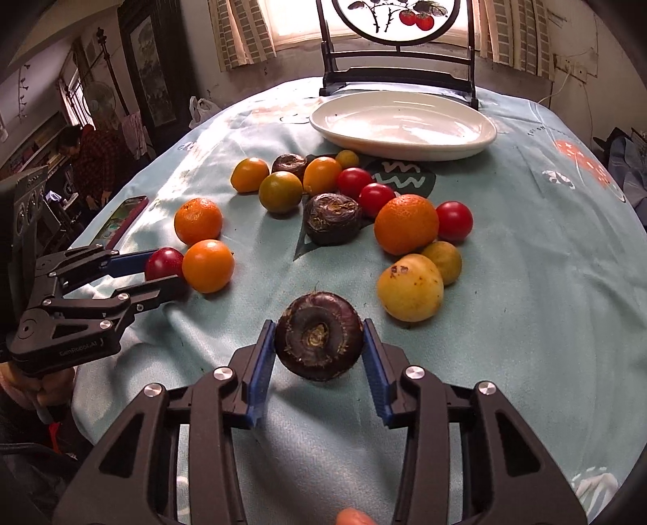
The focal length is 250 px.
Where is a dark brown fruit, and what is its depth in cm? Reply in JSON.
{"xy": [320, 334], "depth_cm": 10.9}
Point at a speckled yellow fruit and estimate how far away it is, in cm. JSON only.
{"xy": [409, 286], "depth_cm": 11.9}
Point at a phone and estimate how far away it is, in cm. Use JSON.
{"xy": [124, 215], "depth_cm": 28.6}
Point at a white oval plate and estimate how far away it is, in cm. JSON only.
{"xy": [389, 124], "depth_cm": 31.4}
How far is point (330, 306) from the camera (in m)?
0.115
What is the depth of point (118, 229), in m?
0.265
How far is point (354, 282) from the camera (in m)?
0.162
